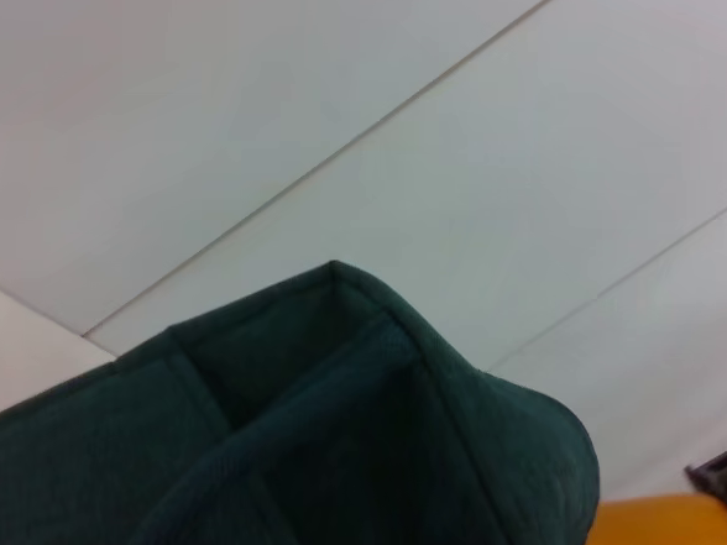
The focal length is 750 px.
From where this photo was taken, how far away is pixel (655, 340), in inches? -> Its depth is about 35.1 in.
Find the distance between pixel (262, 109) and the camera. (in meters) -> 0.424 m or so.
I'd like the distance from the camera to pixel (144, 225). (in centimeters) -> Roughly 44.7 cm.
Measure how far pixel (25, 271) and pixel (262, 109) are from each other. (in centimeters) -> ~16.7 cm
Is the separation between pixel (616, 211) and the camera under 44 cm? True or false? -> False.
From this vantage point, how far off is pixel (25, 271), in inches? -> I'd say 17.2 in.
